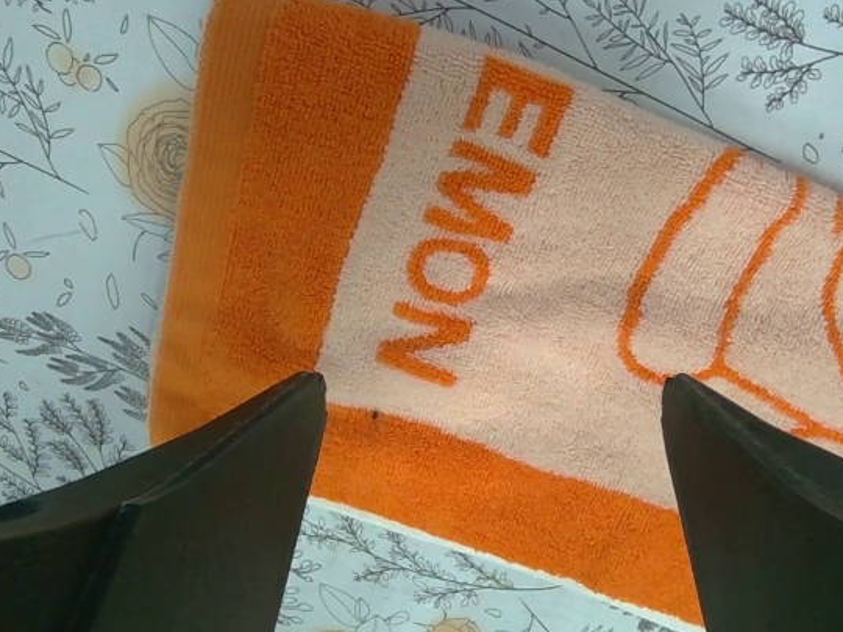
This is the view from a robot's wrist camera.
1. To grab the orange lettering located at 536,91, do I steer left or right?
right
2. from the fingertips, is the orange towel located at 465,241 under 3.4 cm away
(Y/N)
N
3. would 5 cm of forward travel leave the gripper short of the orange lettering located at 536,91
(Y/N)
Y
